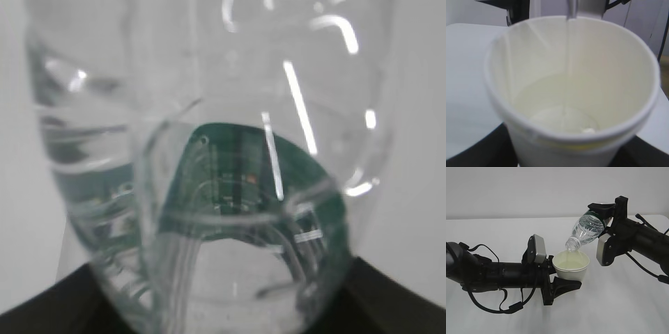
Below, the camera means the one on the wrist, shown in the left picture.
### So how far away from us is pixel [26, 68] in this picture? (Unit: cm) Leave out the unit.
37.8

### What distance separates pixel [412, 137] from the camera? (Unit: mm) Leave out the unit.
250

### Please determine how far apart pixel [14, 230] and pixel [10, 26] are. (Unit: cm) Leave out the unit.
21.1

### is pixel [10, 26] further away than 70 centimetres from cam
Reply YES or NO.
NO

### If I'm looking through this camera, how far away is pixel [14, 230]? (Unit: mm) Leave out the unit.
356

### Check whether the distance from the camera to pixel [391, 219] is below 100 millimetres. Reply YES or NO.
NO

